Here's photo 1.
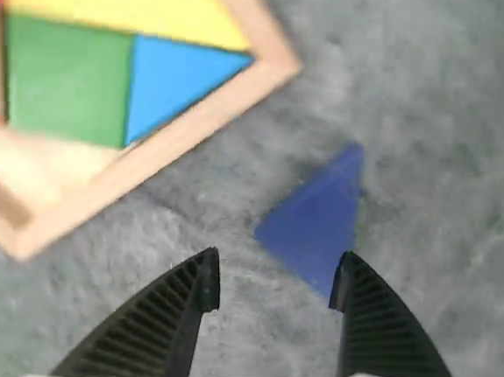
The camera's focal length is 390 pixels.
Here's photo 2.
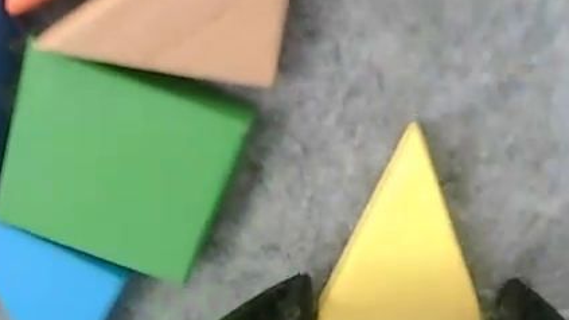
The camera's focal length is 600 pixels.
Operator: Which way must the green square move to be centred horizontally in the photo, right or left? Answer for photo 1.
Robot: right
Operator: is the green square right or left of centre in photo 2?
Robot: left
